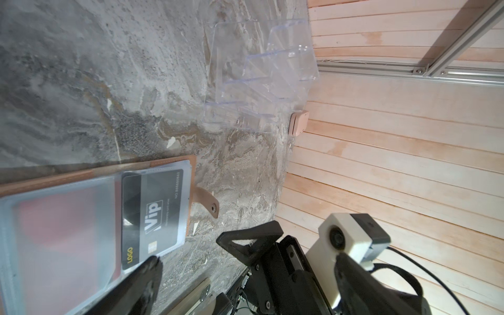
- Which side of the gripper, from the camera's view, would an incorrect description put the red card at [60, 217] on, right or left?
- right
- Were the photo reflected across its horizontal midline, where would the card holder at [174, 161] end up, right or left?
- left
